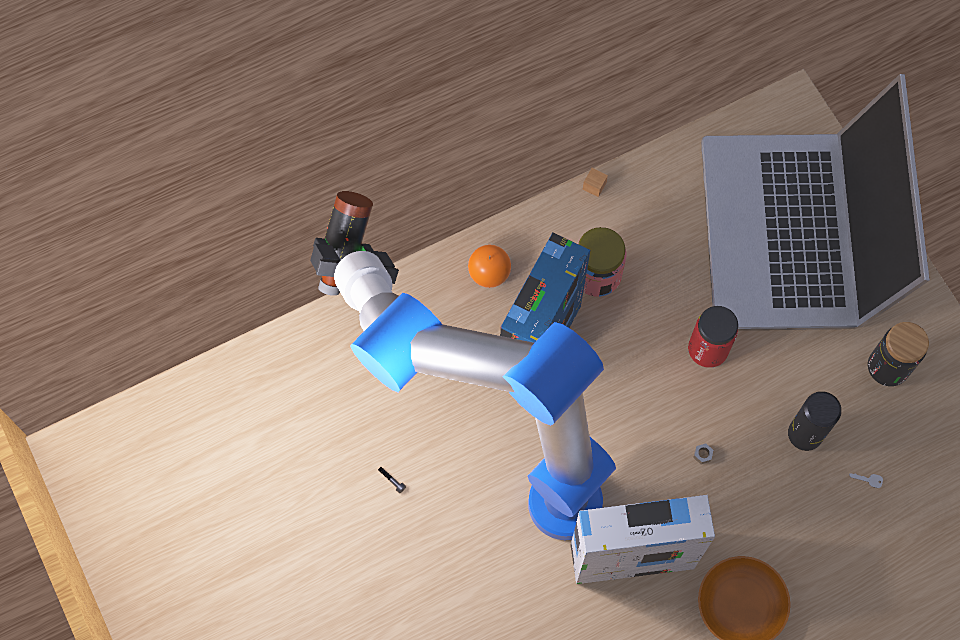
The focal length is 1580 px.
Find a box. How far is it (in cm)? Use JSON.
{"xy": [549, 291], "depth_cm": 218.5}
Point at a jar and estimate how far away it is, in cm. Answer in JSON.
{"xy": [603, 260], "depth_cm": 233.4}
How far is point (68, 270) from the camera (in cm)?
314.8
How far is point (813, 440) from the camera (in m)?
2.285
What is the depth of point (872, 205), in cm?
237.8
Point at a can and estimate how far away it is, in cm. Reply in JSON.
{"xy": [814, 420], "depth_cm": 221.9}
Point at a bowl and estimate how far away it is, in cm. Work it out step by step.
Pixel: (744, 600)
Edges: (698, 598), (789, 598)
Size in the image = 789 − 698 = 91 px
Real size ≈ 12.9 cm
Distance = focal length × real size / size in the image = 1580 × 12.9 / 91 = 224.0 cm
